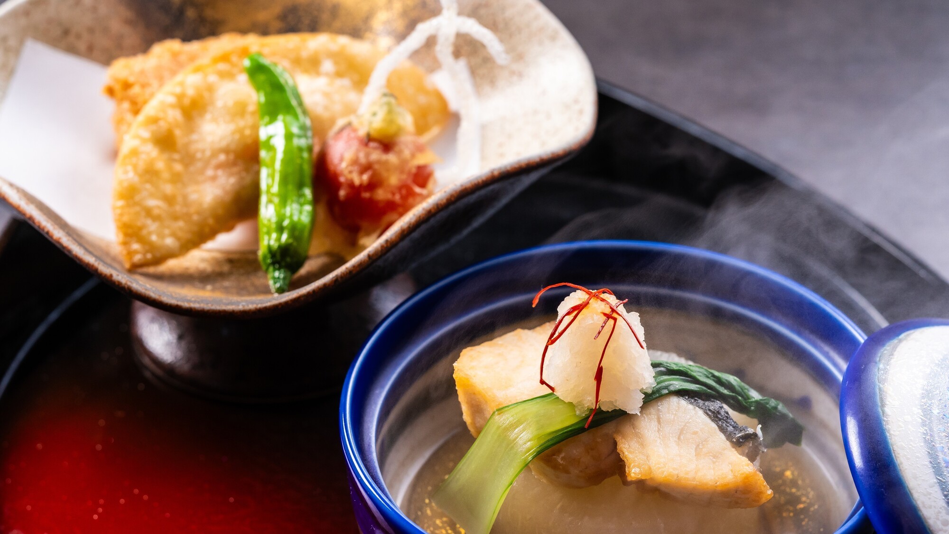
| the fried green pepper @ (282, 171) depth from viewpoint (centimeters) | 34 |
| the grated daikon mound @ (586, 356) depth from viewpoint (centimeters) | 22 |
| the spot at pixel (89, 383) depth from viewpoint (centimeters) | 32 |
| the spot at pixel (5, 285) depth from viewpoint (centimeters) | 34 |
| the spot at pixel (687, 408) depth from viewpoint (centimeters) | 23 |
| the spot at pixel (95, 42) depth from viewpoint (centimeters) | 40 |
